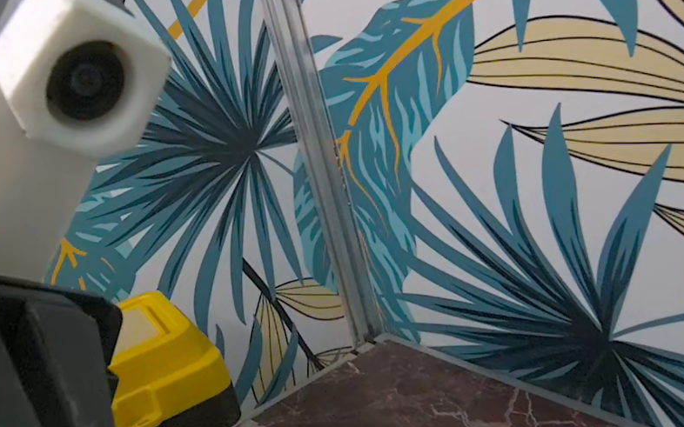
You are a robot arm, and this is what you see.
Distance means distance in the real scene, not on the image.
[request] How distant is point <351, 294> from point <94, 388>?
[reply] ~70.3 cm.
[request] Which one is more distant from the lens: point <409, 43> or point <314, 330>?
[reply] Point <314, 330>.
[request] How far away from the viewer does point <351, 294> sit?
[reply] ~82.1 cm.
